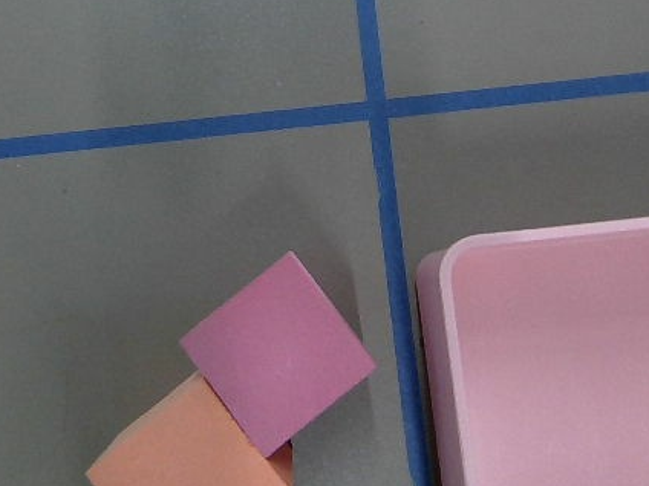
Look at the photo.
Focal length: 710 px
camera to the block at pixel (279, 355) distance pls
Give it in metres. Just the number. 0.297
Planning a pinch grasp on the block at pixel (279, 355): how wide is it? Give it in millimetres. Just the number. 60
